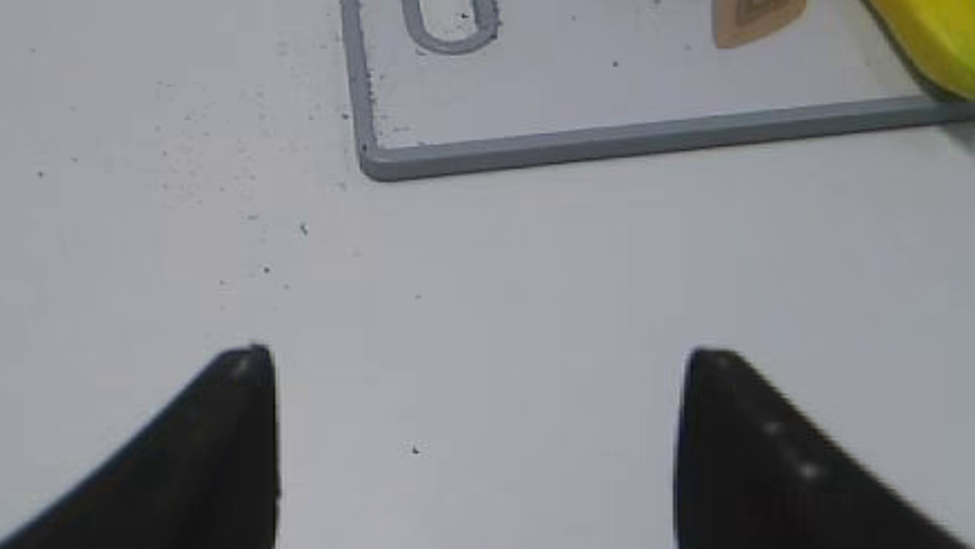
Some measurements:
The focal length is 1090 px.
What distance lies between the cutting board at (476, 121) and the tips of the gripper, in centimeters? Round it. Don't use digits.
thirty-three centimetres
